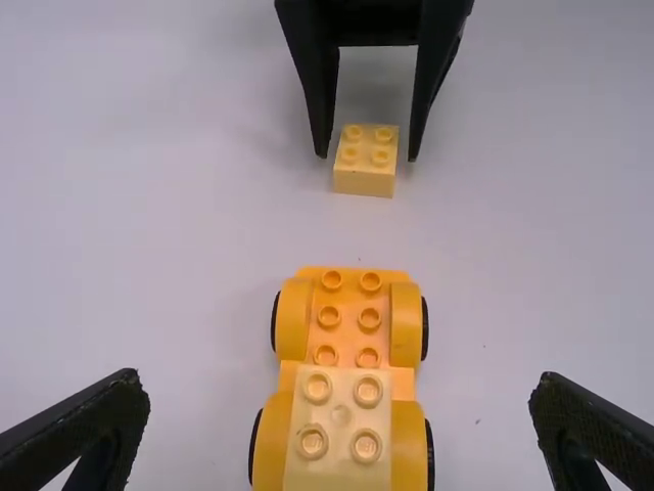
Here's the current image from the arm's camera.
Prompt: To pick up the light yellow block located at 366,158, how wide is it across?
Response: Around 3.1cm across.

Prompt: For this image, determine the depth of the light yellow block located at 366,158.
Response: The depth is 21.0cm.

